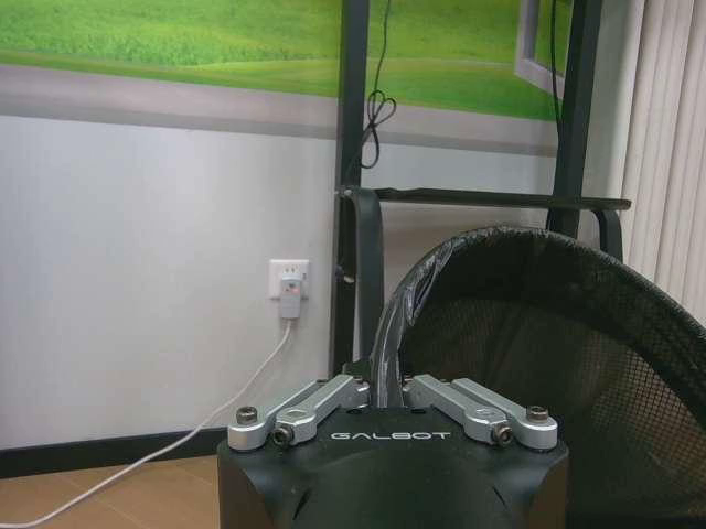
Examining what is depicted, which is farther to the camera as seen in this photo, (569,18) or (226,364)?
(569,18)

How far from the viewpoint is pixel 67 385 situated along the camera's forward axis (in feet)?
2.833

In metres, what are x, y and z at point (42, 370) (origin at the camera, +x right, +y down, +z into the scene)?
(-0.614, 0.196, 0.846)

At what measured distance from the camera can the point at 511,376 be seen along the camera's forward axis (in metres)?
0.287

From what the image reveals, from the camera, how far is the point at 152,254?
0.866 meters

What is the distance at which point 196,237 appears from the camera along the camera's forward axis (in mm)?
884

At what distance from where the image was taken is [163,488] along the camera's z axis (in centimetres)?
84.6

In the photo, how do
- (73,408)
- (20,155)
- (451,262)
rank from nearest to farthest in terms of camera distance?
1. (451,262)
2. (20,155)
3. (73,408)

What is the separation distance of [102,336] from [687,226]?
4.430 ft

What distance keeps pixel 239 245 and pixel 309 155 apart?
239 millimetres

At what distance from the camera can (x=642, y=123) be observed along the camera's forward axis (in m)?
0.966

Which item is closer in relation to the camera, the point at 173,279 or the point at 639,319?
the point at 639,319

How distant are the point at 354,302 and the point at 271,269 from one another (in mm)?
208

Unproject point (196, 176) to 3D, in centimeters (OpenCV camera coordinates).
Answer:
(-31.5, -18.9, 86.4)

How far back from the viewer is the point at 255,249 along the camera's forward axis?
920mm

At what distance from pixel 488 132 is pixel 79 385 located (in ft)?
3.432

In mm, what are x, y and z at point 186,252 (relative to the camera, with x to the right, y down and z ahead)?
(-342, -38, 883)

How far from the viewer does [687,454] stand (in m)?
0.251

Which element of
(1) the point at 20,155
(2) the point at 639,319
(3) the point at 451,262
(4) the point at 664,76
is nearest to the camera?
(3) the point at 451,262

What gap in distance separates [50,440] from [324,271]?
0.654 metres

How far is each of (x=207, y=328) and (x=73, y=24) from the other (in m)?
0.613

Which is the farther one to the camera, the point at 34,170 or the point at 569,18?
the point at 569,18

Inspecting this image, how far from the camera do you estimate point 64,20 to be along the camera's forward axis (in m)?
0.762
